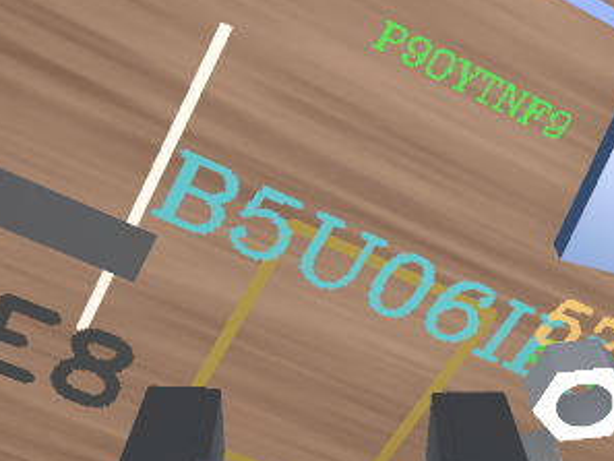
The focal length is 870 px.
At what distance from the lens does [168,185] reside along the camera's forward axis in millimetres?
173

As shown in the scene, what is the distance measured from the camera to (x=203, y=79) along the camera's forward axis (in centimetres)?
16.1

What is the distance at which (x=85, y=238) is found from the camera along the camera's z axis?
180mm

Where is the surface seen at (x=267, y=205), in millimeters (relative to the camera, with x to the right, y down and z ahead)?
(-8, -5, 175)

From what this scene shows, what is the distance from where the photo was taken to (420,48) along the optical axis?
157 millimetres

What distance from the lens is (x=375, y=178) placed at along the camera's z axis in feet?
0.561

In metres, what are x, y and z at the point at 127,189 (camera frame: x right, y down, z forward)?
(-0.036, -0.008, 0.174)

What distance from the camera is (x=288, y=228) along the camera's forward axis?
0.177 meters

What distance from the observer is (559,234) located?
0.576 ft

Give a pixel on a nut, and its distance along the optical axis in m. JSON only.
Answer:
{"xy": [586, 406], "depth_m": 0.194}

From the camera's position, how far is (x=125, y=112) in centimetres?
16.5

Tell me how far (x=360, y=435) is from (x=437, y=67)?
0.300ft
